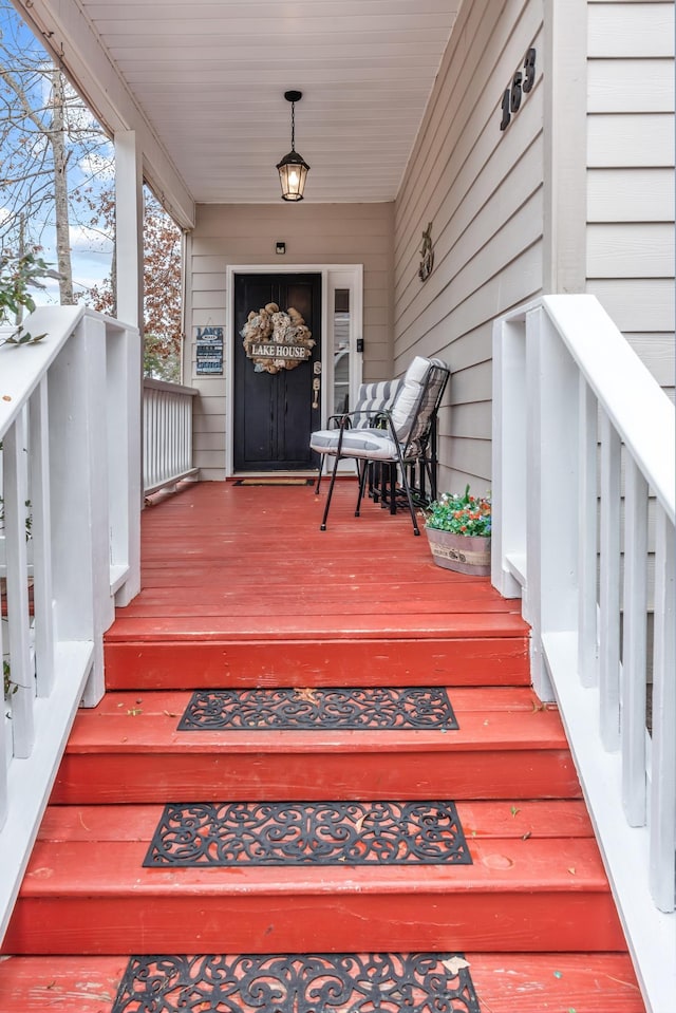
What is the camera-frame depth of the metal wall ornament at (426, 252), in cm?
419.1
